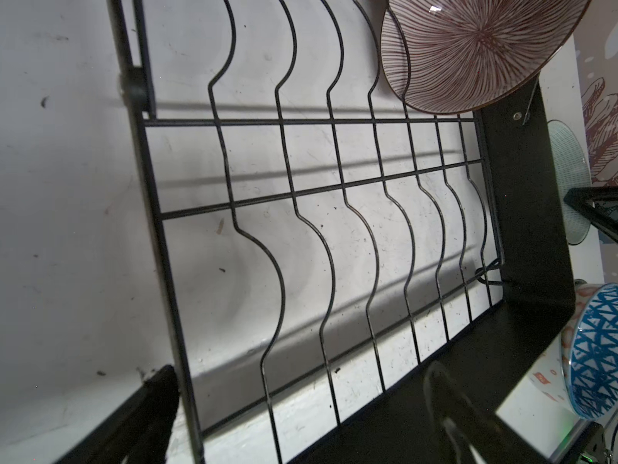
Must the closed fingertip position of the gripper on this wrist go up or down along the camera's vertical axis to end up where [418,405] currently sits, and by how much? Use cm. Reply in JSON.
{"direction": "down", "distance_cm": 5.8}

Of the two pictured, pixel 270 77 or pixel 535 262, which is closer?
pixel 270 77

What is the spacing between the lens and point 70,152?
0.111 m

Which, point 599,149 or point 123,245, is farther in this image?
point 599,149

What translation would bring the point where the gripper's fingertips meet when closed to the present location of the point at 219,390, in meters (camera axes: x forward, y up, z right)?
(0.043, -0.029, -0.044)

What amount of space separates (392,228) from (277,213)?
92 millimetres

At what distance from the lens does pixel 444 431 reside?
8.5 centimetres

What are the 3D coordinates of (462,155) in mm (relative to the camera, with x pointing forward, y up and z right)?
(255, 69, 148)

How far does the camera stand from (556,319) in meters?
0.233

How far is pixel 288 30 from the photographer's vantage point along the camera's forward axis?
0.158 meters

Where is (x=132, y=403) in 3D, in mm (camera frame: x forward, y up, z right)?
(74, -46, -51)

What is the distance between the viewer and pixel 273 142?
0.490 ft

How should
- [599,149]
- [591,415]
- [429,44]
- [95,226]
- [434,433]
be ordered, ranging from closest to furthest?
1. [434,433]
2. [95,226]
3. [429,44]
4. [591,415]
5. [599,149]

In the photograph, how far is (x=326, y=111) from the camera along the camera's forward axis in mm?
169

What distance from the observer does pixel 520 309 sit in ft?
0.847

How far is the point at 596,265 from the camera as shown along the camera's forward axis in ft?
1.551

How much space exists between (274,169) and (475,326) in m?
0.228

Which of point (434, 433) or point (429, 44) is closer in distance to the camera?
point (434, 433)

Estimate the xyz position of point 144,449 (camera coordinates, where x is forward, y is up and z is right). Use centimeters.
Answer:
(7.9, -6.2, -5.0)

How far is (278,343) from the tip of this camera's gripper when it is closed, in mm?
62

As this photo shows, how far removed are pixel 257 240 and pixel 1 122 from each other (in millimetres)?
115

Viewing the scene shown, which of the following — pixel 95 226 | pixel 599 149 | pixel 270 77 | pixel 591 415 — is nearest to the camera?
pixel 95 226

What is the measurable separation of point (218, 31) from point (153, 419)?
0.167 m

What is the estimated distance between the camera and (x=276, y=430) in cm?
15.2

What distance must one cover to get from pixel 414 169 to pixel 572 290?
170mm

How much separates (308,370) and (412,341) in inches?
3.65

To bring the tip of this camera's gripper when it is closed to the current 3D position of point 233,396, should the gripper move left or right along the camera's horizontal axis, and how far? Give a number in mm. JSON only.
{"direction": "left", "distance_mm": 37}
